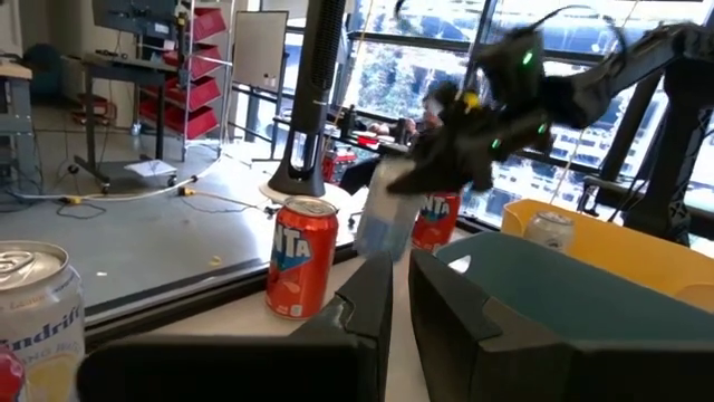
If the red can at column 306, row 221 is tapped gently on its right side as the camera sees it, so it shifts a bit, are the silver can at column 549, row 229 and the red can at column 306, row 221 closer together or further apart afterwards?
further apart
In a pixel editor, which arrow, left or right, would you hold to drag a marker placed on the red can at column 306, row 221 over to the silver can at column 549, row 229?
right
